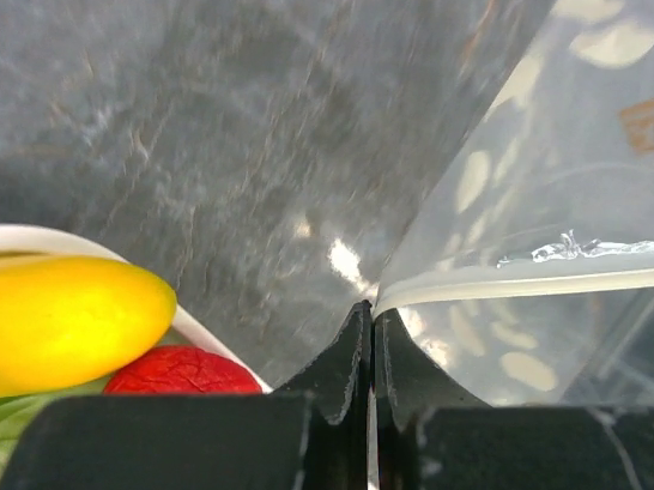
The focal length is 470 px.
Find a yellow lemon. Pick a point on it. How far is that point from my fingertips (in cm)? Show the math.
Where the fingertips would meet: pixel (373, 313), depth: about 14.9 cm
Yellow lemon: pixel (73, 319), depth: about 17.2 cm
Ahead = object depth - fingertip depth = 17.2 - 14.9 = 2.3 cm
Right of the fingertips: about -11.1 cm
Down from the fingertips: about 0.5 cm
Distance = sqrt(ahead^2 + right^2 + down^2) = sqrt(2.3^2 + (-11.1)^2 + 0.5^2) = 11.3 cm
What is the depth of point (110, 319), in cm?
17.8
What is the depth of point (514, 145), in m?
0.40
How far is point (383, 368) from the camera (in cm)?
9.3
